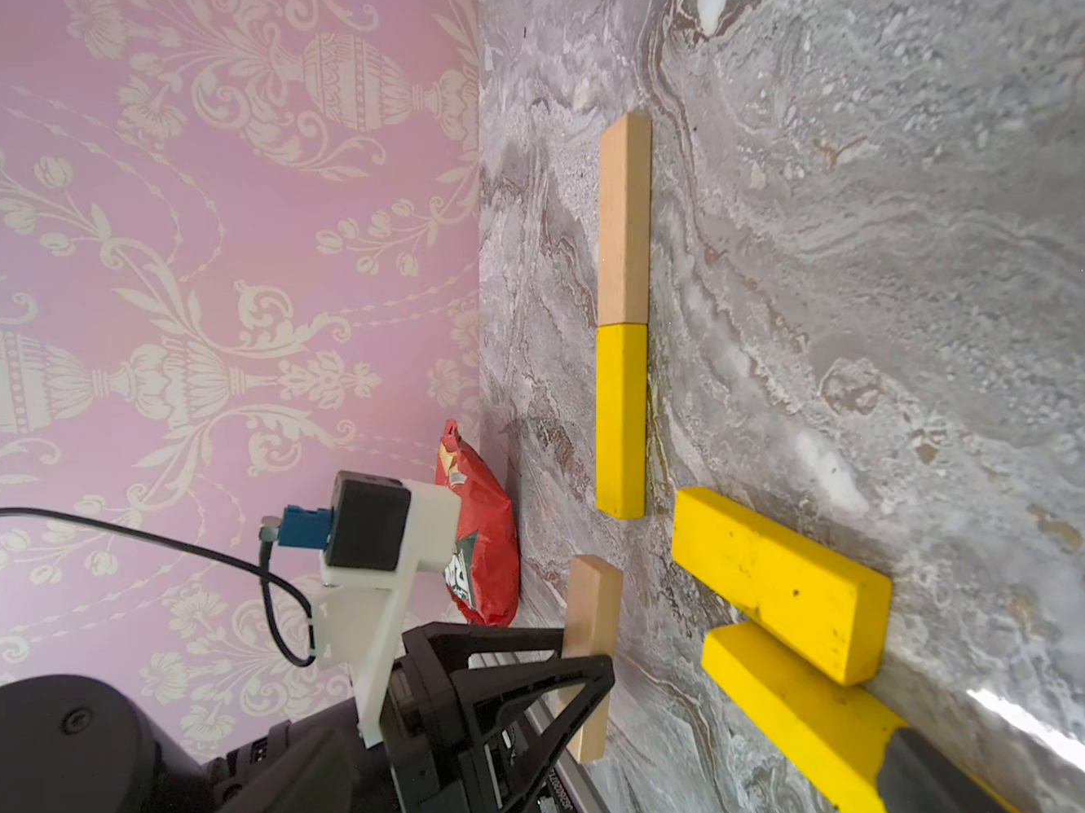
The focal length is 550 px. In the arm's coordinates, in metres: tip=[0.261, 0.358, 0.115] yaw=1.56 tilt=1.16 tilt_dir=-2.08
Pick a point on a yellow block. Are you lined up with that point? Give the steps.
Yellow block: at (816, 599)
Spot straight below the gripper: (970, 663)
Gap right in the picture: about -0.035 m
Gap up in the picture: about 0.009 m
Picture right, in the arm's axes = (cos(yaw), sin(yaw)) = (cos(1.56), sin(1.56)) = (0.011, 1.000)
Picture up, in the arm's axes = (-sin(yaw), cos(yaw)) = (-1.000, 0.011)
Move = gap right * picture right + gap up * picture up = -0.035 * (0.011, 1.000) + 0.009 * (-1.000, 0.011) = (-0.009, -0.035) m
New position = tip + move = (0.261, 0.358) + (-0.009, -0.035) = (0.252, 0.323) m
Length of the move = sqrt((-0.009)^2 + (-0.035)^2) = 0.036 m
Lined up (within 0.02 m)? 0.036 >= 0.02, so no
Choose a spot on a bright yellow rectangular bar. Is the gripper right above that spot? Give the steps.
Bright yellow rectangular bar: at (832, 728)
Spot straight below the gripper: (970, 663)
Gap right in the picture: about -0.022 m
Gap up in the picture: about -0.021 m
Picture right, in the arm's axes = (cos(yaw), sin(yaw)) = (cos(1.56), sin(1.56)) = (0.011, 1.000)
Picture up, in the arm's axes = (-sin(yaw), cos(yaw)) = (-1.000, 0.011)
Move = gap right * picture right + gap up * picture up = -0.022 * (0.011, 1.000) + (-0.021) * (-1.000, 0.011) = (0.021, -0.022) m
New position = tip + move = (0.261, 0.358) + (0.021, -0.022) = (0.282, 0.336) m
Length of the move = sqrt(0.021^2 + (-0.022)^2) = 0.030 m
Lined up (within 0.02 m)? 0.030 >= 0.02, so no
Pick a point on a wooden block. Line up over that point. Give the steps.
Wooden block: at (626, 141)
Spot straight below the gripper: (970, 663)
Gap right in the picture: about -0.143 m
Gap up in the picture: about 0.181 m
Picture right, in the arm's axes = (cos(yaw), sin(yaw)) = (cos(1.56), sin(1.56)) = (0.011, 1.000)
Picture up, in the arm's axes = (-sin(yaw), cos(yaw)) = (-1.000, 0.011)
Move = gap right * picture right + gap up * picture up = -0.143 * (0.011, 1.000) + 0.181 * (-1.000, 0.011) = (-0.183, -0.141) m
New position = tip + move = (0.261, 0.358) + (-0.183, -0.141) = (0.078, 0.217) m
Length of the move = sqrt((-0.183)^2 + (-0.141)^2) = 0.231 m
Lined up before moving (within 0.02 m)? 0.231 >= 0.02, so no
